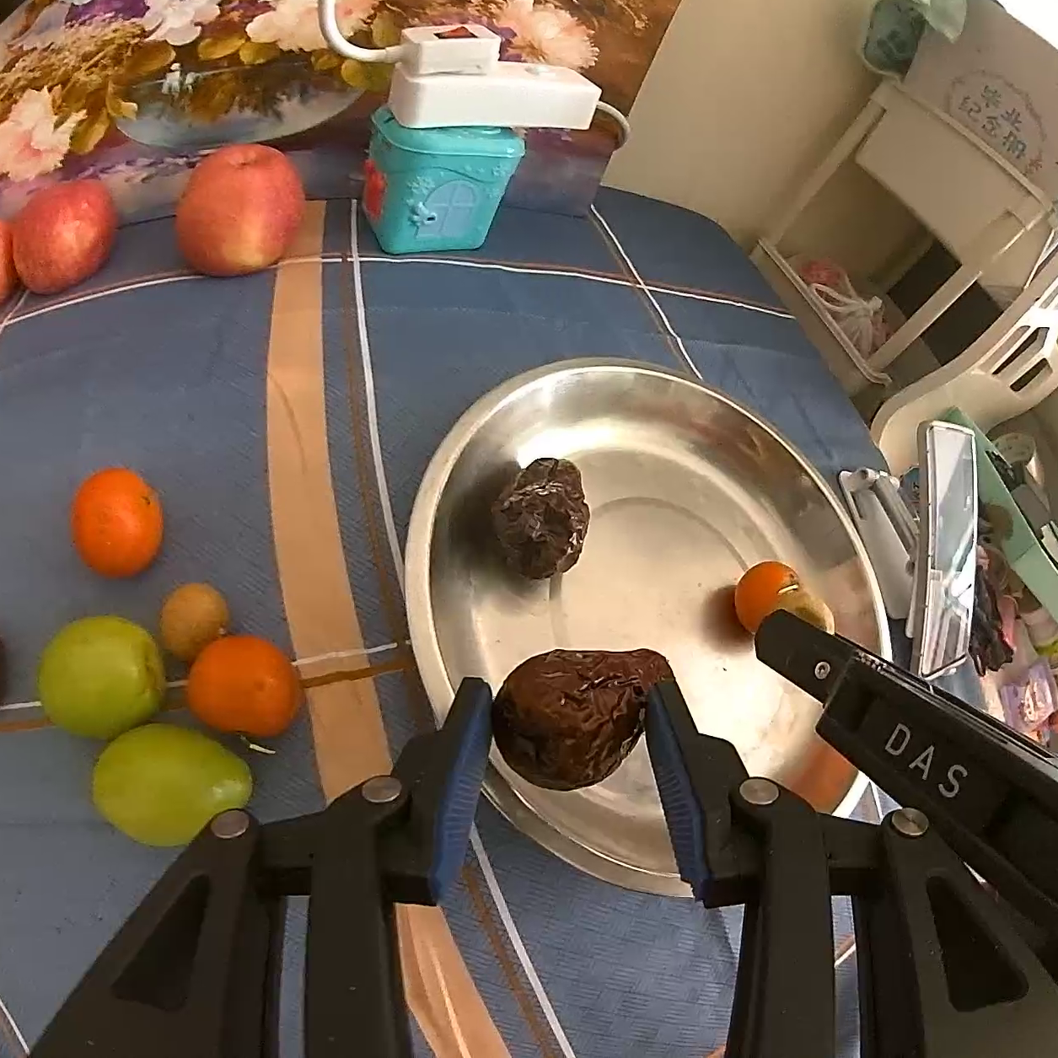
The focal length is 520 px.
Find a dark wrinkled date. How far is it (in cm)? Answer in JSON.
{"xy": [540, 515], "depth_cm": 18.2}
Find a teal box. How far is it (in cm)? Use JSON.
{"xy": [442, 184], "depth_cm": 22.6}
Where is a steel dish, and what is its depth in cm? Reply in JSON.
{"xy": [724, 401], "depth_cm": 25.1}
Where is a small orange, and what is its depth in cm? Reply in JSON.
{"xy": [758, 593], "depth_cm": 21.6}
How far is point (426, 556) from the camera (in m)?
0.16
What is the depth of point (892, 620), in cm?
28.4
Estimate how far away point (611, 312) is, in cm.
30.1
